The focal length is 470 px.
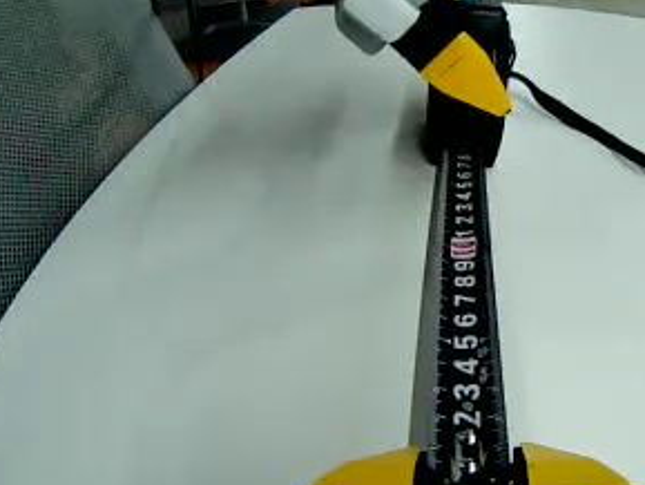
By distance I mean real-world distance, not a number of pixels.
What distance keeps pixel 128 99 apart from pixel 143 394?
0.29 meters

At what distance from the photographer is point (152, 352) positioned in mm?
199

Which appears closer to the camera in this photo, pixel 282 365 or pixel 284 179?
pixel 282 365

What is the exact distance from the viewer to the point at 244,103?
37.9cm

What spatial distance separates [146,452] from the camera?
6.38 inches

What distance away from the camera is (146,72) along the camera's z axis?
397 mm

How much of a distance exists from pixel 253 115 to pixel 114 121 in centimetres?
12.6

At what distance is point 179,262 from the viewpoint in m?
0.24

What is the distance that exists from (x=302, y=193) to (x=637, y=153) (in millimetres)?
206

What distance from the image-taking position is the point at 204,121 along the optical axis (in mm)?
366

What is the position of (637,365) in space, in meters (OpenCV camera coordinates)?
(0.118, 0.050, 0.148)

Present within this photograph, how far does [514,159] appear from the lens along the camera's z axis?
0.27m

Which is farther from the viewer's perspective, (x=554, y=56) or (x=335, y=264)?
(x=554, y=56)

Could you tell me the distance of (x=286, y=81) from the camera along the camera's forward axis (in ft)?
1.33

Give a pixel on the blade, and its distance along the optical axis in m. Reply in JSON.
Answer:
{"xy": [465, 322], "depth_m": 0.151}

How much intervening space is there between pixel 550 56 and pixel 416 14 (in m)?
0.27

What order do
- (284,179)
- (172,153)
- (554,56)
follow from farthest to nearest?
1. (554,56)
2. (172,153)
3. (284,179)

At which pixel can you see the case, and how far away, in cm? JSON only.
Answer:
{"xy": [465, 121], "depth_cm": 24.4}

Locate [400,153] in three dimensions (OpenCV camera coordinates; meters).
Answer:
(0.048, -0.055, 0.287)
